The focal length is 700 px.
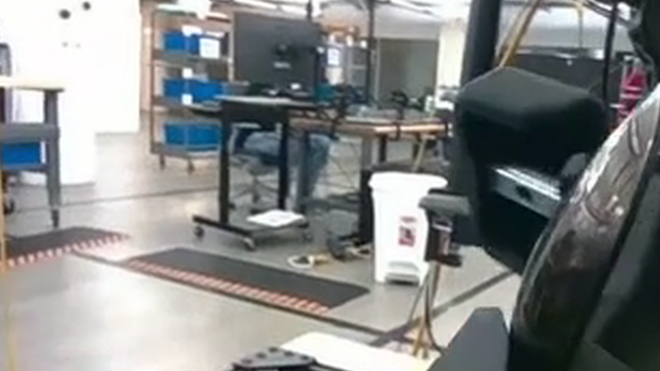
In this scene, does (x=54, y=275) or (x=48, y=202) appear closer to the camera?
(x=54, y=275)

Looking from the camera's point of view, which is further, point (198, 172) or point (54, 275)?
point (198, 172)

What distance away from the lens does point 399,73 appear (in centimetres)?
546.8

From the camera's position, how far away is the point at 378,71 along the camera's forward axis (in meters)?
5.467

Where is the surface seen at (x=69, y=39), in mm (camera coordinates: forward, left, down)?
(5497, 1848, -1050)

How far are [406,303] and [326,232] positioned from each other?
126.9cm

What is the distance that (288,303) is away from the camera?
362.3 centimetres

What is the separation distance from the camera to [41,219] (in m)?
5.039

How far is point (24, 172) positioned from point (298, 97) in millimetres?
1929

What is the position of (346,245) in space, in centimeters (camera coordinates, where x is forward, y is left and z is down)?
(459.1, -12.1, 39.5)

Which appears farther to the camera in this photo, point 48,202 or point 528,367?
point 48,202

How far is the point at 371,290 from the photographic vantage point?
3873mm

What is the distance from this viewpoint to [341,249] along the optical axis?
177.72 inches

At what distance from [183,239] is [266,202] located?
74.8 centimetres

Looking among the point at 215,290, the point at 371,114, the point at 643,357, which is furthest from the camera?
the point at 371,114

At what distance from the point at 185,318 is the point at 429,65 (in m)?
2.980

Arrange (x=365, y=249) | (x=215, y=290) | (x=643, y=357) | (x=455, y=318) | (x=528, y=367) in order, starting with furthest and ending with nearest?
(x=365, y=249) > (x=215, y=290) > (x=455, y=318) > (x=643, y=357) > (x=528, y=367)

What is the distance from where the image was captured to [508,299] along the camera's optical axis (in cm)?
356.5

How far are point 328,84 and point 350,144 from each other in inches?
23.56

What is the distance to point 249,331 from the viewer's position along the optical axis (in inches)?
128.23

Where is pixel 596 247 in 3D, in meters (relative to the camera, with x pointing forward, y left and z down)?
(0.082, -0.033, 0.008)

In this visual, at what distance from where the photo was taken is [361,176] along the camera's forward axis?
4.821 m

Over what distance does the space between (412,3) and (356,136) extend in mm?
1388
